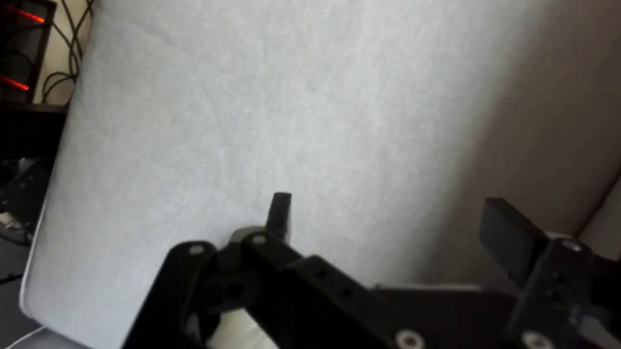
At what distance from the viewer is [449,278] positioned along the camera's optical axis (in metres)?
0.39

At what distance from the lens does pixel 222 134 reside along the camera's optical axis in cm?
41.0

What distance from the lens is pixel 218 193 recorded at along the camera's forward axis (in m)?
0.43

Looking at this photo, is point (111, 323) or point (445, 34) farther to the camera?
point (111, 323)

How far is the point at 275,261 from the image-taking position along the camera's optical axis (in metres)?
0.10

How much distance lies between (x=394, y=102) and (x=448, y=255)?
174mm

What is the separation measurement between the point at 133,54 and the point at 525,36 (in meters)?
0.42

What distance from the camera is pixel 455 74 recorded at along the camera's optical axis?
0.35m

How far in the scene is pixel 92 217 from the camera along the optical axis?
1.538 ft

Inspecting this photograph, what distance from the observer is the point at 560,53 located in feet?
1.09

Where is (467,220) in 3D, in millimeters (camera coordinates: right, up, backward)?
(162, -48, -374)

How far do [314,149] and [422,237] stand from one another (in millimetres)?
152

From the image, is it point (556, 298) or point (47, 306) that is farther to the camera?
point (47, 306)

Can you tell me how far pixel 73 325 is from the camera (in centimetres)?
50.8

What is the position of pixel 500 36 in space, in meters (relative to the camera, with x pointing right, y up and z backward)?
(0.179, 0.133, -0.340)

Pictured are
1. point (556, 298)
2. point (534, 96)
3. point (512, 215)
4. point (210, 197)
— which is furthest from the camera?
point (210, 197)

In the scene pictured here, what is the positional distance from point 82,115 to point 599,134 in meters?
0.57

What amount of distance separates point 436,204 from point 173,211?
12.27 inches

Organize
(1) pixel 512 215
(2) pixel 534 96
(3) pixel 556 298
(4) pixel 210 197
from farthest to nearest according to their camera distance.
(4) pixel 210 197 > (2) pixel 534 96 > (1) pixel 512 215 > (3) pixel 556 298

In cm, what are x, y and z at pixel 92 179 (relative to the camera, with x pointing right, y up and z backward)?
(-28.4, -0.5, -45.9)

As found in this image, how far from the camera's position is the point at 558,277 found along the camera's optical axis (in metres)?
0.09

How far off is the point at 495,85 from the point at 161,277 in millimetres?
353

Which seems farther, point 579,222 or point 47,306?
point 47,306
